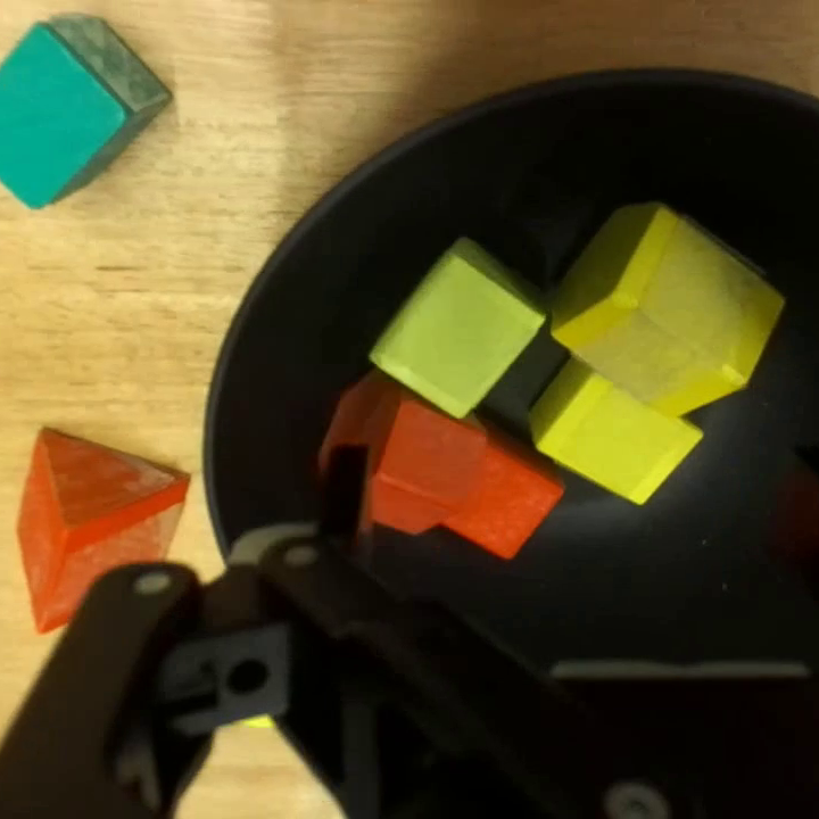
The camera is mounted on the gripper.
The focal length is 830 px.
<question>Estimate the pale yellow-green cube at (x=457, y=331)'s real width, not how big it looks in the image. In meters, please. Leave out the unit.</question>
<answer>0.037</answer>
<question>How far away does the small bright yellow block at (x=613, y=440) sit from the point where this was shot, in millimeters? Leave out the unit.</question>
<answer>220</answer>
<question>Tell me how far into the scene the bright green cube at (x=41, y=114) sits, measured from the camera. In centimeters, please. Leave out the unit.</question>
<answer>17.3</answer>
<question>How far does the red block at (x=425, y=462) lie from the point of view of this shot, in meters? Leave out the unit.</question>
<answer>0.208</answer>
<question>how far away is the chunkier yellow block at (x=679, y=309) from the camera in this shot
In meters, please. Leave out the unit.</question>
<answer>0.186</answer>
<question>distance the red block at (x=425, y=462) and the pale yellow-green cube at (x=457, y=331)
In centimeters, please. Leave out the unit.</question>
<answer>3.4</answer>
